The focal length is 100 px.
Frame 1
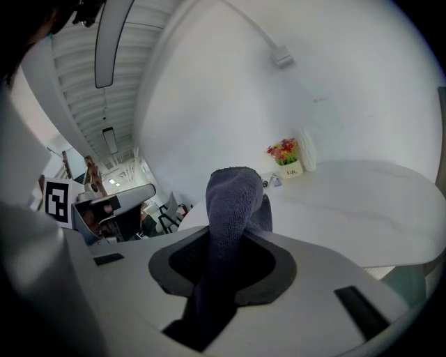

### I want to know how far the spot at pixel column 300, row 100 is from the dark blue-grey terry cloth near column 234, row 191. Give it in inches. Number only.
23.2

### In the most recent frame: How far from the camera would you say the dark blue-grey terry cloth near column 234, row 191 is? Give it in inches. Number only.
3.9

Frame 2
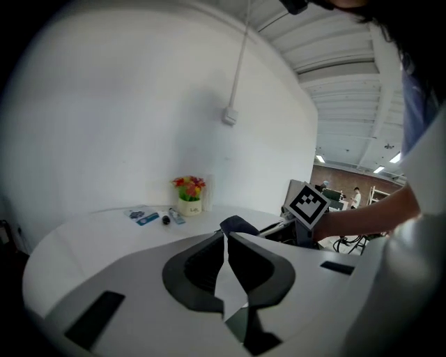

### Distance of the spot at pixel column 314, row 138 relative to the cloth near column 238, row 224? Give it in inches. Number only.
85.6

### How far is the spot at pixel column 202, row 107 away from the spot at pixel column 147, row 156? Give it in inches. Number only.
15.3

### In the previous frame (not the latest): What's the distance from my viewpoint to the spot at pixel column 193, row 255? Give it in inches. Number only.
2.8

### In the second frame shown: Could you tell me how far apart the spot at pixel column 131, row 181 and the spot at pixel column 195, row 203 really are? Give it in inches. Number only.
13.2

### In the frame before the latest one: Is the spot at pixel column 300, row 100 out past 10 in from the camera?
yes

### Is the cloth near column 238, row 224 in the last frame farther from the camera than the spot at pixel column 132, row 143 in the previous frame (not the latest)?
no

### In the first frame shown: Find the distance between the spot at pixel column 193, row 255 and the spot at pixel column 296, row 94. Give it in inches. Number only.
26.0

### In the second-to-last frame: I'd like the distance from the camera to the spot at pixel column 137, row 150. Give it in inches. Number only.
100.6

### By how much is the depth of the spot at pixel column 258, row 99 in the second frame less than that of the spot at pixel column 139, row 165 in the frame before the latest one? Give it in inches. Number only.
99.4

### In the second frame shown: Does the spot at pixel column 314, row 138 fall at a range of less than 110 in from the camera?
yes

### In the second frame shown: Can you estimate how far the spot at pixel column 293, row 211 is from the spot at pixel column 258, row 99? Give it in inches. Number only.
34.2

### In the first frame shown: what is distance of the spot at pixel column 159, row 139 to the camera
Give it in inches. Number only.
53.6

